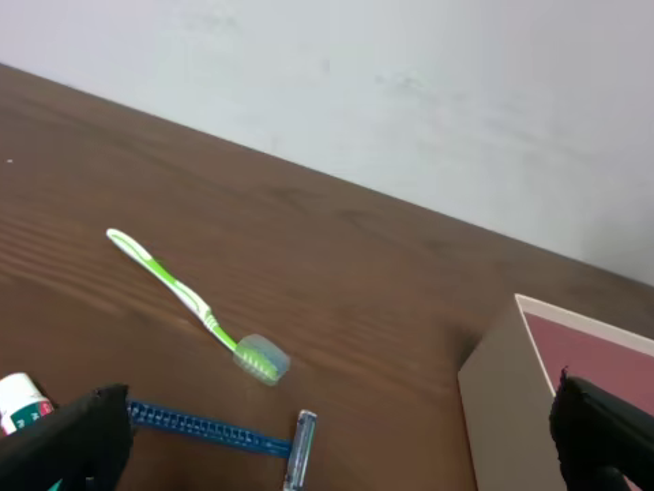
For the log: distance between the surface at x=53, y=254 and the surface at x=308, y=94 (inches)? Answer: That's roughly 13.8 in.
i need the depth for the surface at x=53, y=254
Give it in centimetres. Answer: The depth is 32.8 cm.
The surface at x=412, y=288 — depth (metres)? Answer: Roughly 0.447 m.
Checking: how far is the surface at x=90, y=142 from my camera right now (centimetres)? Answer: Depth: 47.6 cm.
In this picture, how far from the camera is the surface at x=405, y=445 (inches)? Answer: I'd say 11.4 in.
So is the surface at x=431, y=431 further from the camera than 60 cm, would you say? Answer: no
